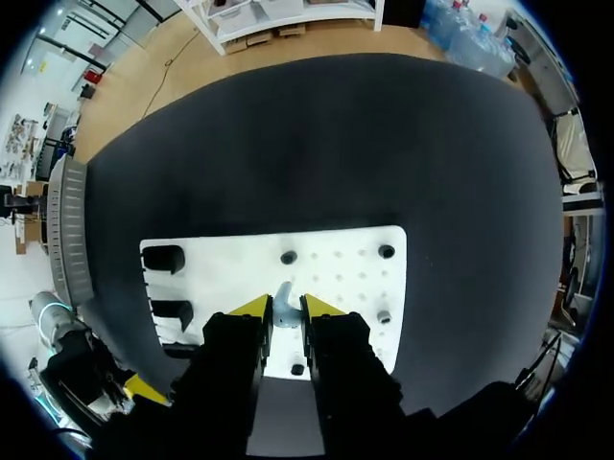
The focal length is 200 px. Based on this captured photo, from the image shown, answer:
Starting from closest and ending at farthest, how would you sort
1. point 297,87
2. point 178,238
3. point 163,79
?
point 297,87
point 178,238
point 163,79

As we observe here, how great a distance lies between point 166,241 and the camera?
198 mm

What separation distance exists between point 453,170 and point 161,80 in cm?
208.2

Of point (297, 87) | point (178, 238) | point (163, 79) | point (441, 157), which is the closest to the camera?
point (441, 157)

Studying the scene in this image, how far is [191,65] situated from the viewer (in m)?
1.100

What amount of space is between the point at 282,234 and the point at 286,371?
14.6 cm

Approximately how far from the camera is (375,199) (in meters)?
0.159

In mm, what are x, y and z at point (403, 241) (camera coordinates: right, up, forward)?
(89, -14, 149)

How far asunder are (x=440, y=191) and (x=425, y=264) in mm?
68

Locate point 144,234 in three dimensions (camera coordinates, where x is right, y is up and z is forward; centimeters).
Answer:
(-19.6, -1.4, 21.3)

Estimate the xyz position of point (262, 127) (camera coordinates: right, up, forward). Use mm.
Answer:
(-31, 92, 179)

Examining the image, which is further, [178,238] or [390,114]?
[178,238]

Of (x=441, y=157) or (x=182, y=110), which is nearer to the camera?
(x=441, y=157)

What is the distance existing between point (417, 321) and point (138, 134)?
16.96 inches

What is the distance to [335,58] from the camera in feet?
0.539

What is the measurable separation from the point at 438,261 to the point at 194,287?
0.242 meters

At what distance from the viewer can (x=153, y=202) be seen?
0.209 metres

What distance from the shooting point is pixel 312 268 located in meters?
0.165

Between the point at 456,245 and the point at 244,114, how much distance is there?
244 mm

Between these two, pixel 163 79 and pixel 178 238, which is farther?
pixel 163 79

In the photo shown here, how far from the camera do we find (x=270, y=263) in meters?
0.172

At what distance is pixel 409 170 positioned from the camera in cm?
15.2

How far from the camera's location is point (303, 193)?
6.73 inches
